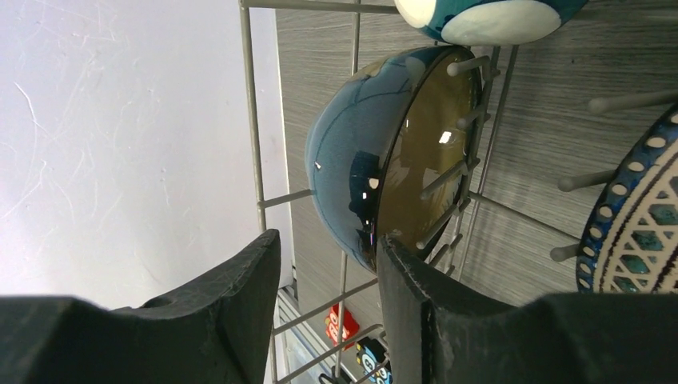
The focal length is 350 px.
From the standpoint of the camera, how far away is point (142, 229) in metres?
0.535

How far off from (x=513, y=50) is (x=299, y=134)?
31.4 cm

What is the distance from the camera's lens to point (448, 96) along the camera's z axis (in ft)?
0.489

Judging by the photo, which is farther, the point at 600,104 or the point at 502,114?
the point at 502,114

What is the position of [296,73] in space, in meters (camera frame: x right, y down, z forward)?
(-0.051, -0.162, 0.455)

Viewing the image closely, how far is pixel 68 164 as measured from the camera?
1.485 ft

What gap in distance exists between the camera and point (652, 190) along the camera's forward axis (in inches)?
3.47

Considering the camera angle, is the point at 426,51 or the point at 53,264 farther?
the point at 53,264

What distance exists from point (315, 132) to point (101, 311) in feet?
0.433

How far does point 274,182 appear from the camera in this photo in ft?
2.091

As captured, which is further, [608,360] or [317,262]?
[317,262]

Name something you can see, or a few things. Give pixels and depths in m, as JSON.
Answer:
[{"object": "teal-and-white bowl", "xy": [480, 17], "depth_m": 0.119}, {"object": "dark blue bowl", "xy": [352, 151], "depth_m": 0.140}]

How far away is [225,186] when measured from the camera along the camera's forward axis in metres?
0.590

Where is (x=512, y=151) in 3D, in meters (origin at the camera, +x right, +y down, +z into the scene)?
(0.123, -0.031, 0.239)

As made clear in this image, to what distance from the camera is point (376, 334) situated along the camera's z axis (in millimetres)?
452

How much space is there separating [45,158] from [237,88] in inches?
10.67

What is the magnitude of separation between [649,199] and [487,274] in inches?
8.25

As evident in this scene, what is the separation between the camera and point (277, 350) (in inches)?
32.47
